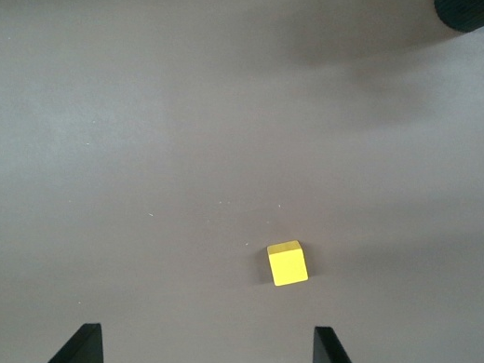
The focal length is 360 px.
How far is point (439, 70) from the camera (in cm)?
51.5
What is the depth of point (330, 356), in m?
0.122
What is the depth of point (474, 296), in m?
0.567
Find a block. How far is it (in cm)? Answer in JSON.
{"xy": [288, 262], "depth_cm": 51.9}
